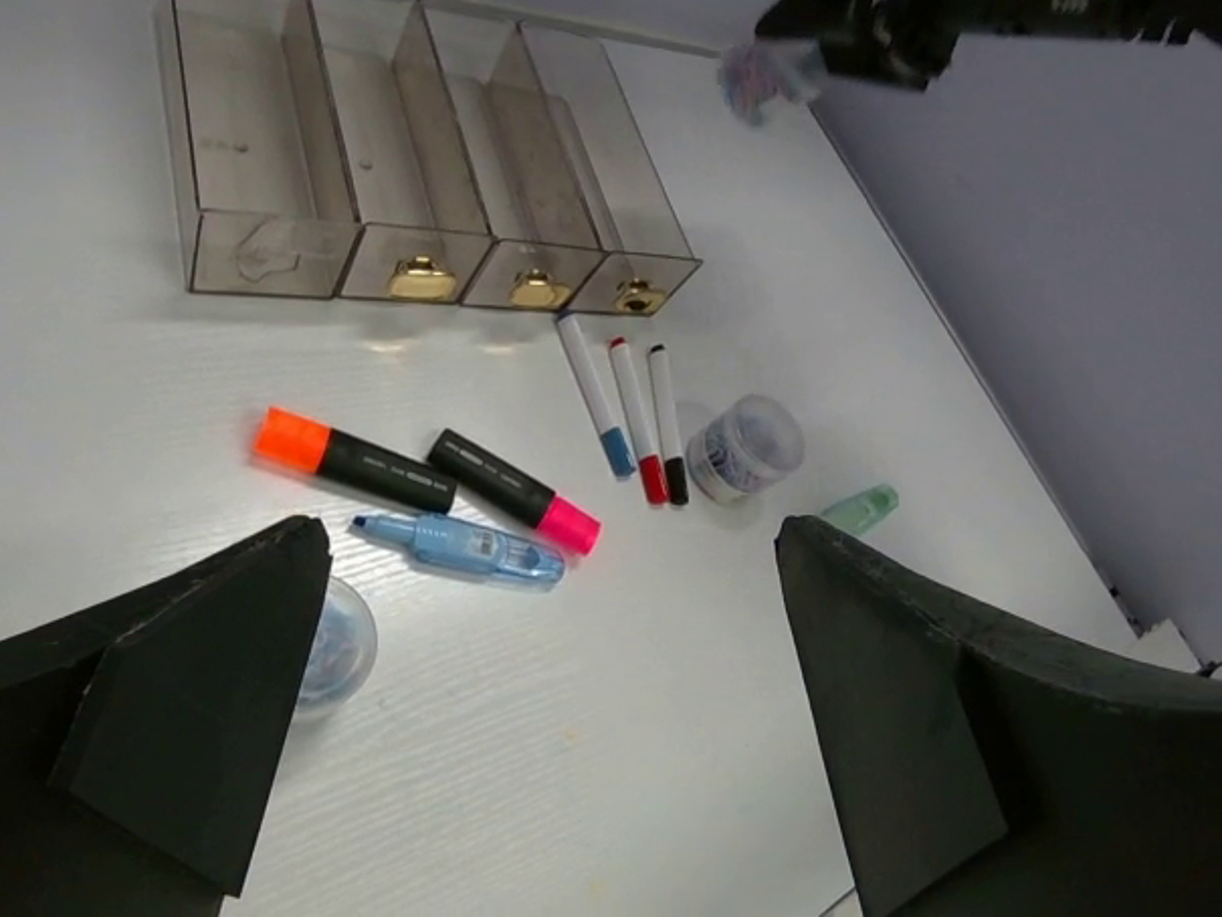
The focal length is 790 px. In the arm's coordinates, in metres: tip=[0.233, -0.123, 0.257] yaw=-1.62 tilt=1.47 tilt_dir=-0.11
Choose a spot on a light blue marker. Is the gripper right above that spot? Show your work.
Light blue marker: pixel (459, 548)
Going straight down, the gripper lands at: (294, 761)
Gap right in the image ≈ 0.062 m
Gap up in the image ≈ 0.108 m
Image right, in the arm's axes = (cos(yaw), sin(yaw)) = (cos(-1.62), sin(-1.62)) = (-0.049, -0.999)
Image up, in the arm's axes = (-sin(yaw), cos(yaw)) = (0.999, -0.049)
Move = gap right × image right + gap up × image up = 0.062 × (-0.049, -0.999) + 0.108 × (0.999, -0.049) = (0.105, -0.067) m
Goal = tip + move = (0.233, -0.123) + (0.105, -0.067) = (0.338, -0.190) m
Length of the move = √(0.105² + (-0.067)²) = 0.125 m
Lined up (within 0.02 m)? 0.125 ≥ 0.02, so no
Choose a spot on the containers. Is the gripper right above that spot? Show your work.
Containers: pixel (394, 168)
Going straight down, the gripper lands at: (294, 761)
Gap right in the image ≈ -0.004 m
Gap up in the image ≈ 0.375 m
Image right, in the arm's axes = (cos(yaw), sin(yaw)) = (cos(-1.62), sin(-1.62)) = (-0.049, -0.999)
Image up, in the arm's axes = (-sin(yaw), cos(yaw)) = (0.999, -0.049)
Move = gap right × image right + gap up × image up = -0.004 × (-0.049, -0.999) + 0.375 × (0.999, -0.049) = (0.375, -0.014) m
Goal = tip + move = (0.233, -0.123) + (0.375, -0.014) = (0.608, -0.137) m
Length of the move = √(0.375² + (-0.014)²) = 0.375 m
Lined up (within 0.02 m)? 0.375 ≥ 0.02, so no
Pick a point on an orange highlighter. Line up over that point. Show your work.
Orange highlighter: pixel (350, 459)
Going straight down, the gripper lands at: (294, 761)
Gap right in the image ≈ -0.001 m
Gap up in the image ≈ 0.142 m
Image right, in the arm's axes = (cos(yaw), sin(yaw)) = (cos(-1.62), sin(-1.62)) = (-0.049, -0.999)
Image up, in the arm's axes = (-sin(yaw), cos(yaw)) = (0.999, -0.049)
Move = gap right × image right + gap up × image up = -0.001 × (-0.049, -0.999) + 0.142 × (0.999, -0.049) = (0.142, -0.006) m
Goal = tip + move = (0.233, -0.123) + (0.142, -0.006) = (0.375, -0.129) m
Length of the move = √(0.142² + (-0.006)²) = 0.142 m
Lined up before moving (within 0.02 m)? 0.142 ≥ 0.02, so no
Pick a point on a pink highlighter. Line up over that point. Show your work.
Pink highlighter: pixel (516, 489)
Going straight down, the gripper lands at: (294, 761)
Gap right in the image ≈ 0.091 m
Gap up in the image ≈ 0.148 m
Image right, in the arm's axes = (cos(yaw), sin(yaw)) = (cos(-1.62), sin(-1.62)) = (-0.049, -0.999)
Image up, in the arm's axes = (-sin(yaw), cos(yaw)) = (0.999, -0.049)
Move = gap right × image right + gap up × image up = 0.091 × (-0.049, -0.999) + 0.148 × (0.999, -0.049) = (0.143, -0.098) m
Goal = tip + move = (0.233, -0.123) + (0.143, -0.098) = (0.376, -0.221) m
Length of the move = √(0.143² + (-0.098)²) = 0.173 m
Lined up before moving (within 0.02 m)? 0.173 ≥ 0.02, so no
